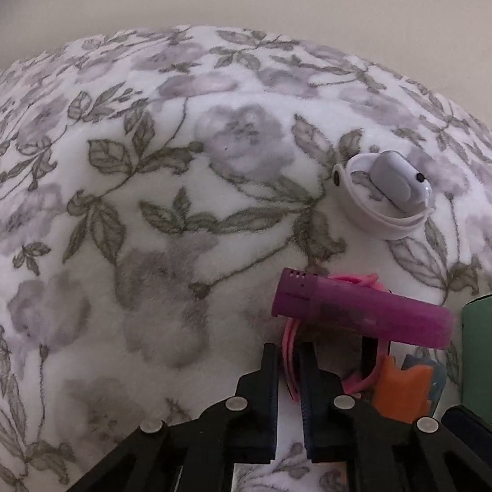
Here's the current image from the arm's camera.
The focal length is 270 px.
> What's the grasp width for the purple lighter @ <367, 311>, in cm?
2.0cm.
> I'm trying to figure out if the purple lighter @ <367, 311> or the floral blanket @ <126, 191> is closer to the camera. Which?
The purple lighter.
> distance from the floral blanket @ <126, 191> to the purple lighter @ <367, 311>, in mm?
145mm.
